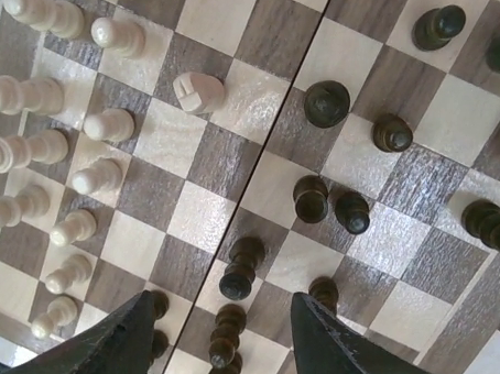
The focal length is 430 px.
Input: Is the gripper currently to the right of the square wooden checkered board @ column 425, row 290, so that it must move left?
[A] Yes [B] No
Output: [B]
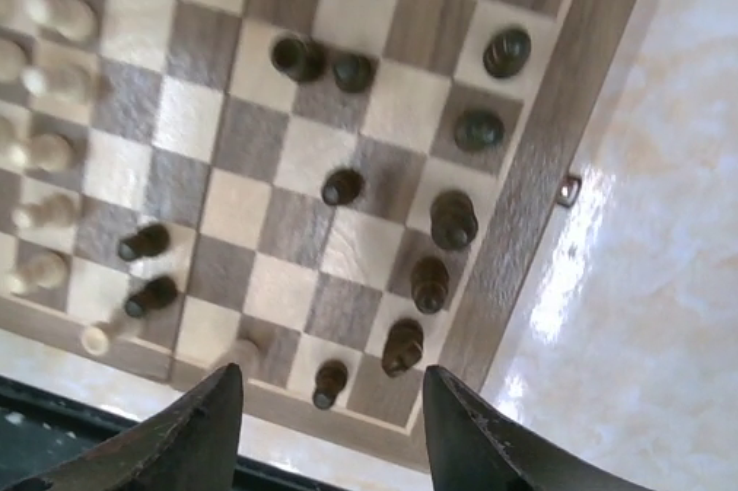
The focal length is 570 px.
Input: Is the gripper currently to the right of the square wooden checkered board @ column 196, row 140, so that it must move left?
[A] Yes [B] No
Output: [A]
